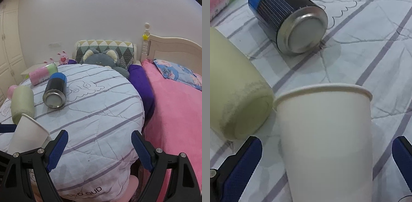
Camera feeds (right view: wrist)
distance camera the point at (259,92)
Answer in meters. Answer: Around 0.123m.
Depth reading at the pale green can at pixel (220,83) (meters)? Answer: Around 0.112m.
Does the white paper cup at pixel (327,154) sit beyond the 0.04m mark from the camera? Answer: Yep.
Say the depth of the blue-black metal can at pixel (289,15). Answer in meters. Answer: Around 0.144m.
